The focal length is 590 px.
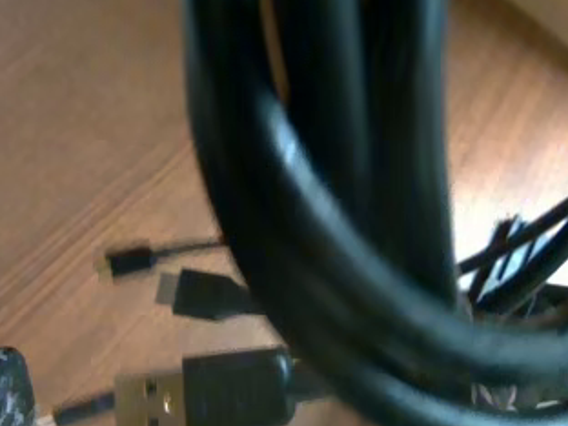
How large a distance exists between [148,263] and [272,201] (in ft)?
1.59

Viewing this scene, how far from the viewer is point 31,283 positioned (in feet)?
1.64

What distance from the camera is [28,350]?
0.48 m

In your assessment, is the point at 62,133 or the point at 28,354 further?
the point at 62,133

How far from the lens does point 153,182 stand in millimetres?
568

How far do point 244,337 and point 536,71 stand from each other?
0.58 metres

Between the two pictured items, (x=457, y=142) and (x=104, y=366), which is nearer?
(x=104, y=366)

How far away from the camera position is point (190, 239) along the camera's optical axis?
55.7 centimetres

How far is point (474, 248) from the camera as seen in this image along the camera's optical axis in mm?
656

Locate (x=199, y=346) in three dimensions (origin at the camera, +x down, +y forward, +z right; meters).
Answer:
(0.114, 0.520, -0.071)

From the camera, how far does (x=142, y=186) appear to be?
563mm

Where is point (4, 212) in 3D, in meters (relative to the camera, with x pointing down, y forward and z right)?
(-0.002, 0.517, -0.236)

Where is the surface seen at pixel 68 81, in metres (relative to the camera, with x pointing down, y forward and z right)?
(-0.129, 0.585, -0.210)

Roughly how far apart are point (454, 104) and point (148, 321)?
0.46m

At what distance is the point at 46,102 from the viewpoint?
1.865ft

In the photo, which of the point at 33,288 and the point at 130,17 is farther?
the point at 130,17

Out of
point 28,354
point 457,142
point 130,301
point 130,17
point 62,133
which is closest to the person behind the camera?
point 28,354

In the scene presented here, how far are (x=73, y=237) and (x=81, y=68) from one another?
0.18 metres

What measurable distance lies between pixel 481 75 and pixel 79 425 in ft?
2.06

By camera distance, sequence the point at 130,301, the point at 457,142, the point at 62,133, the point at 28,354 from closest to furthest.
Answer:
the point at 28,354 → the point at 130,301 → the point at 62,133 → the point at 457,142

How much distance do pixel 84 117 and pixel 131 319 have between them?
201 mm

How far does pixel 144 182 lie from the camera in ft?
1.86

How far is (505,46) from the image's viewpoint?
81.6 cm
